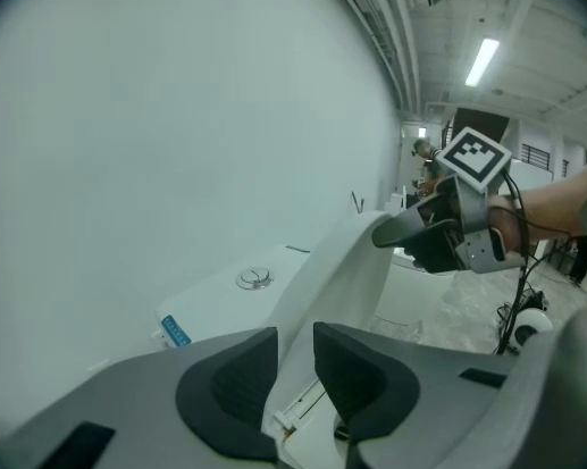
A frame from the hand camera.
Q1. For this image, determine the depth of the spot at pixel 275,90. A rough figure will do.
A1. Estimated at 60 cm.

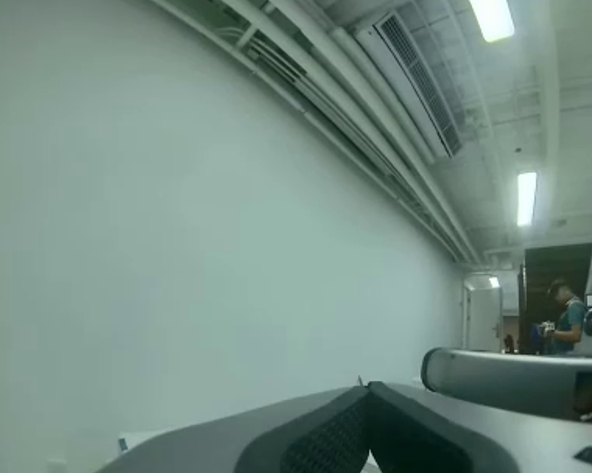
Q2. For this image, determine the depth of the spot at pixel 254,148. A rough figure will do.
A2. Estimated at 137 cm.

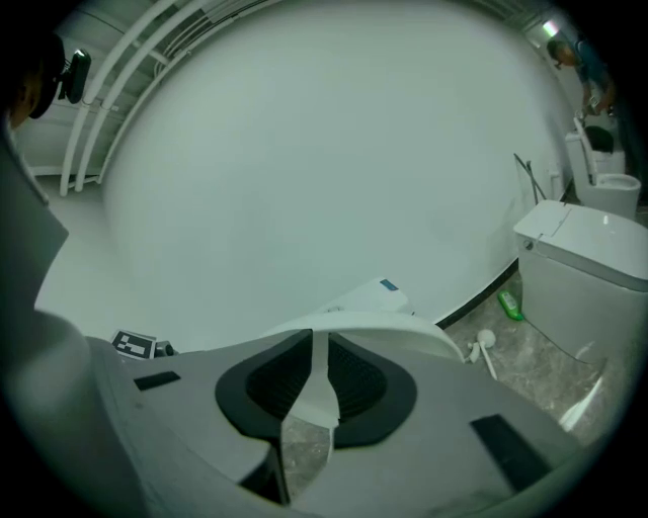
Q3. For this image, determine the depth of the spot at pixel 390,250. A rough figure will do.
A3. Estimated at 64 cm.

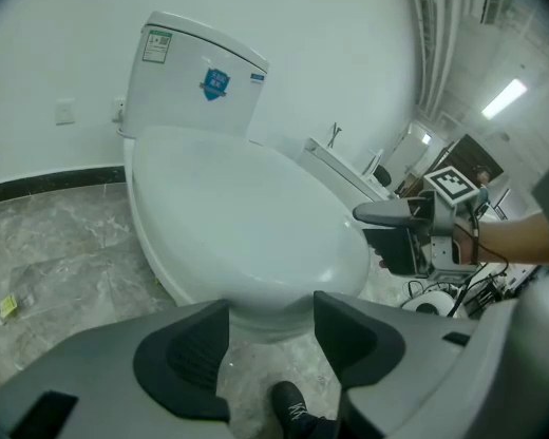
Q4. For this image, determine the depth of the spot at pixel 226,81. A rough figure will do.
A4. Estimated at 31 cm.

